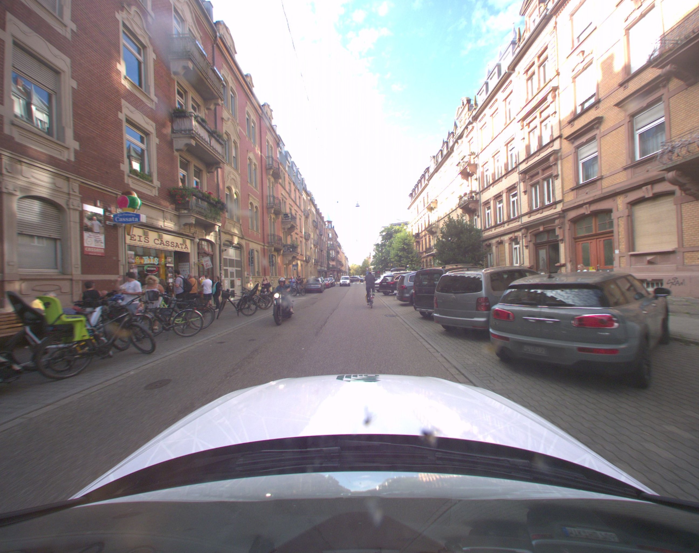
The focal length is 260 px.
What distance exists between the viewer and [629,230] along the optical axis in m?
11.4

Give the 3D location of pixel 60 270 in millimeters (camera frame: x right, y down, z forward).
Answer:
(-8258, -132, 7359)

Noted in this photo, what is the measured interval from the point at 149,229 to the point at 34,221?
11.3 feet

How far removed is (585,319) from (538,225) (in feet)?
54.6

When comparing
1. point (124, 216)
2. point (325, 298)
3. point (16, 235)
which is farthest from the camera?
point (325, 298)

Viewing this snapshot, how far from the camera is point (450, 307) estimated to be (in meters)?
6.39

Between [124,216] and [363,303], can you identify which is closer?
[124,216]

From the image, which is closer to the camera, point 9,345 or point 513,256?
point 9,345

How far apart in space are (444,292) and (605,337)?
3413 millimetres

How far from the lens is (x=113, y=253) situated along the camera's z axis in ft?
28.6

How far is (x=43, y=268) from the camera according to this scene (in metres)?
7.01

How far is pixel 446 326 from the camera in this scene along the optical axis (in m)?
7.12

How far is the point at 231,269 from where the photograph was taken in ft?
56.8

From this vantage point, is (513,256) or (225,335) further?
(513,256)

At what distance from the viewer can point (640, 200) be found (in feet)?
36.2

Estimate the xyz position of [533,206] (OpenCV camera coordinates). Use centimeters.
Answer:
(1194, -454, 1749)

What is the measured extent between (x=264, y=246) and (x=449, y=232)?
53.8 feet

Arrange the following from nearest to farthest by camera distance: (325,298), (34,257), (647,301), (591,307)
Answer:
(591,307)
(647,301)
(34,257)
(325,298)

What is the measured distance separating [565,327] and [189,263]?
14.2 m

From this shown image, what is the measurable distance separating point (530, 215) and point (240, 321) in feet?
61.4

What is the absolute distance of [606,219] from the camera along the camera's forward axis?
573 inches

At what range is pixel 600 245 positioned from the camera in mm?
13099

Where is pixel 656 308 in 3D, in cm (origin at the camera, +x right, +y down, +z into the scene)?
(472, 52, 408)
